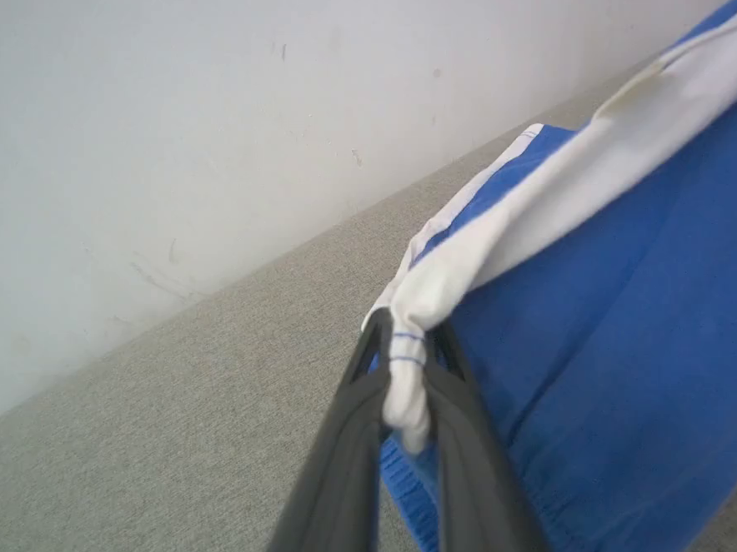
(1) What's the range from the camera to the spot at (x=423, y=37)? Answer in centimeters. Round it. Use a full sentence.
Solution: In camera coordinates, the spot at (x=423, y=37) has a depth of 42 cm.
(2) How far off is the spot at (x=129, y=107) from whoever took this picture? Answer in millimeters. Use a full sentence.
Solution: The distance between the lens and the spot at (x=129, y=107) is 365 mm.
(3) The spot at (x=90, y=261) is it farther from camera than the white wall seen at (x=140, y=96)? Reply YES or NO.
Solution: YES.
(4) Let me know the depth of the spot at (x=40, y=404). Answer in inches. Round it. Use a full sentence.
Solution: The depth of the spot at (x=40, y=404) is 13 in.
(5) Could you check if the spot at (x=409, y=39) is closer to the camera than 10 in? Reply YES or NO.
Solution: NO.
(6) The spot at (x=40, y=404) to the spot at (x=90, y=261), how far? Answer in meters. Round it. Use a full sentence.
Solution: A string stretched from the spot at (x=40, y=404) to the spot at (x=90, y=261) would measure 0.15 m.
